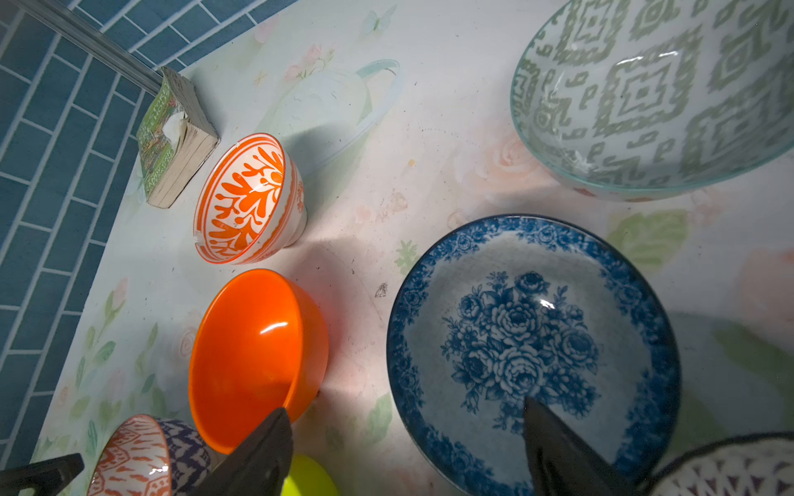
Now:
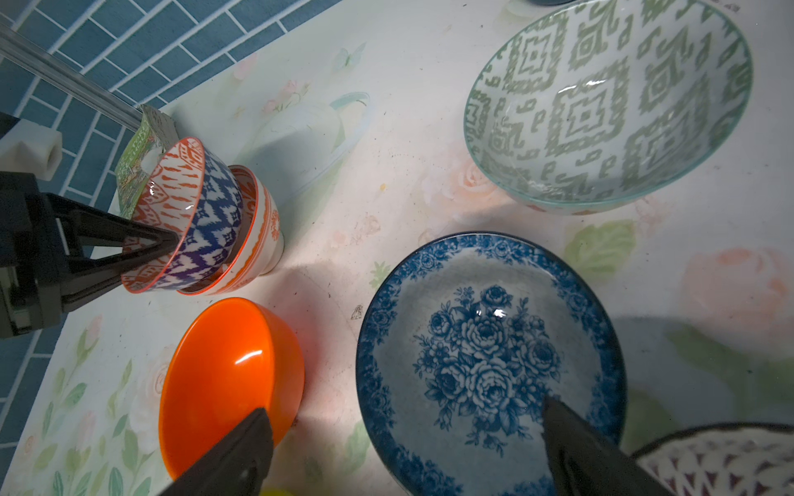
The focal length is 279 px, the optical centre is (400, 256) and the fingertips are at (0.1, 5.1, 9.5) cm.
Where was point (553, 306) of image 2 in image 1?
[596, 297]
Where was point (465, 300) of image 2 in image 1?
[498, 285]
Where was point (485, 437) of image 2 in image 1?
[513, 423]
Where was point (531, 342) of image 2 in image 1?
[566, 331]
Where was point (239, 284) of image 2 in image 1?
[264, 256]
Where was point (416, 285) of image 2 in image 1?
[449, 267]
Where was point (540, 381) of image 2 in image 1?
[574, 372]
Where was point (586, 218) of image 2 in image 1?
[635, 205]
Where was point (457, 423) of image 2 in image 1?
[485, 407]
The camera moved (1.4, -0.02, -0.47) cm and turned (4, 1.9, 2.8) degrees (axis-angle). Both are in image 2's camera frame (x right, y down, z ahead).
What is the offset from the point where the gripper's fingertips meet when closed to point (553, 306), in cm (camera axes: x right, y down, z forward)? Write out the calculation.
Same point in image 1: (596, 297)
Lens distortion: small
With the camera's turn undone = (596, 297) rotated by (-4, -1.9, -2.8) degrees = (587, 307)
Disparity in x = 587 - 553 = 34 px
Pixels from centre = 587 - 400 = 187 px
Depth = (focal length * move right - pixels from centre * move ahead) / disparity = (279 * 1.4 - 187 * (-0.47)) / 34 = (390.6 - (-87.89)) / 34 = 478.49 / 34 = 14.1 cm
Right of the camera = (x - centre x) * depth / focal length = (553 - 400) * 14.1 / 279 = 7.7 cm
Down from the camera = (y - centre y) * depth / focal length = (306 - 256) * 14.1 / 279 = 2.5 cm
From the fingertips = (right, down, depth) - fingertips = (7.7, 2.5, 14.1) - (0.1, 5.1, 9.5) = (7.6, -2.6, 4.6) cm
If I closed now, would that point be between the fingertips? no
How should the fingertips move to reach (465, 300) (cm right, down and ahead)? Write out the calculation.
Same point in image 1: (498, 285)
Lens distortion: small
With the camera's turn undone = (498, 285) rotated by (-4, -1.9, -2.8) degrees = (490, 300)
Disparity in x = 490 - 465 = 25 px
Pixels from centre = 490 - 400 = 90 px
Depth = (focal length * move right - pixels from centre * move ahead) / disparity = (279 * 1.4 - 90 * (-0.47)) / 25 = (390.6 - (-42.3)) / 25 = 432.9 / 25 = 17.3 cm
Right of the camera = (x - centre x) * depth / focal length = (465 - 400) * 17.3 / 279 = 4.0 cm
Down from the camera = (y - centre y) * depth / focal length = (300 - 256) * 17.3 / 279 = 2.7 cm
From the fingertips = (right, down, depth) - fingertips = (4.0, 2.7, 17.3) - (0.1, 5.1, 9.5) = (3.9, -2.4, 7.8) cm
If I closed now, would that point be between the fingertips? no
